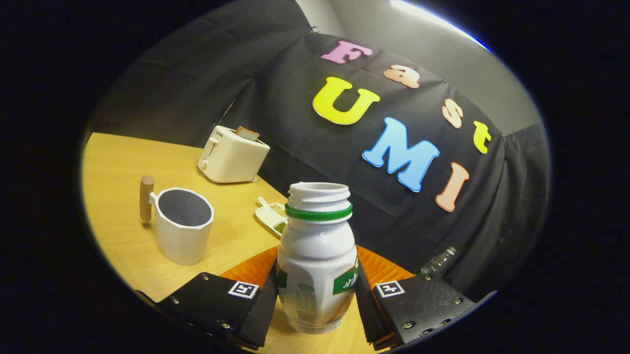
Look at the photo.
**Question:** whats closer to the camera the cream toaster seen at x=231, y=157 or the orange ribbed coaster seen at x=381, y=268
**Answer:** The orange ribbed coaster.

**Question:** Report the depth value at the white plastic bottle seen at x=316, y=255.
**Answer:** About 82mm.

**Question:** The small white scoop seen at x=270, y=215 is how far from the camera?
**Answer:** About 433mm.

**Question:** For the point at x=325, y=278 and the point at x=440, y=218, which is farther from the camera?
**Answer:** The point at x=440, y=218.

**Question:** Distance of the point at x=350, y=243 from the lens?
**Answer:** About 93mm.

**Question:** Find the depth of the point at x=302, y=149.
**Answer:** About 725mm.

